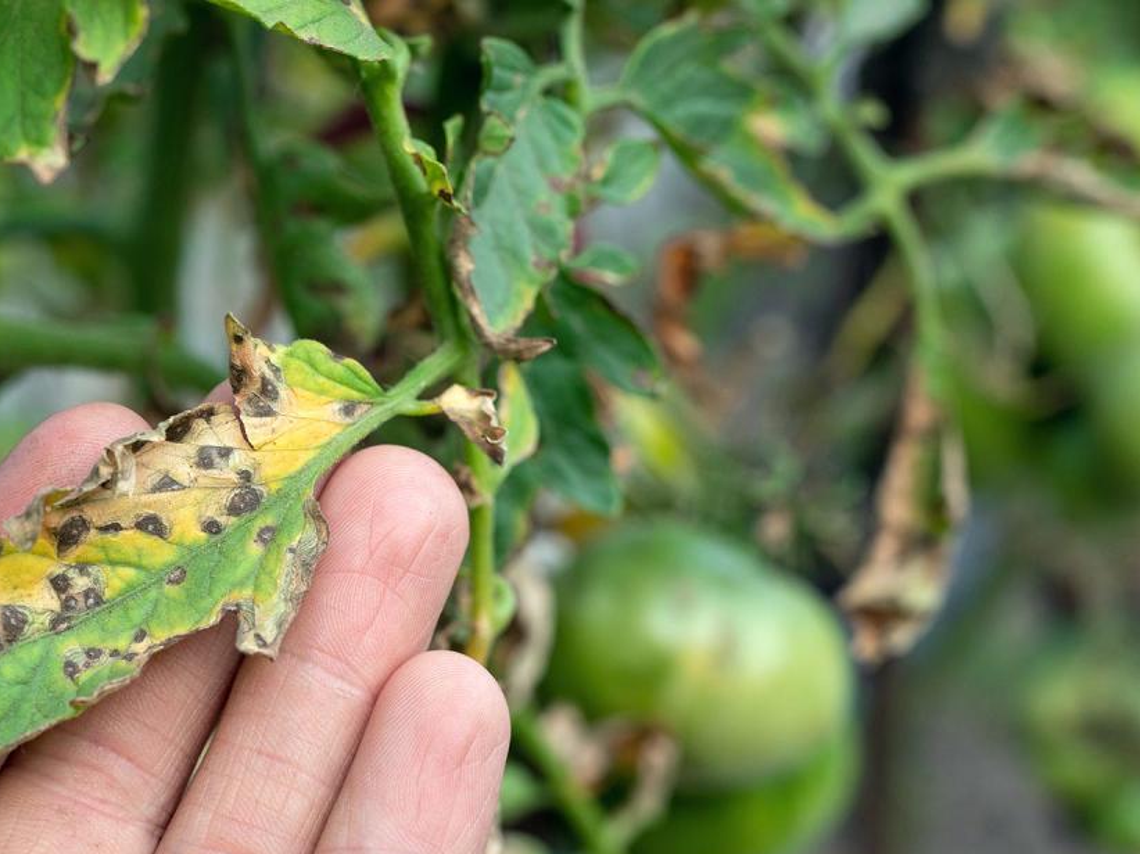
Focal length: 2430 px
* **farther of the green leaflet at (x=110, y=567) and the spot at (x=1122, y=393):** The spot at (x=1122, y=393).
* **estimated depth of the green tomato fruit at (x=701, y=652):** 18in.
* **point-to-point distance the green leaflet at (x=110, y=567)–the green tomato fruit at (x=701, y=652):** 7in.
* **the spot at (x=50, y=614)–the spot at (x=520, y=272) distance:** 3in.
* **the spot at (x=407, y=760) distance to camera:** 12in.
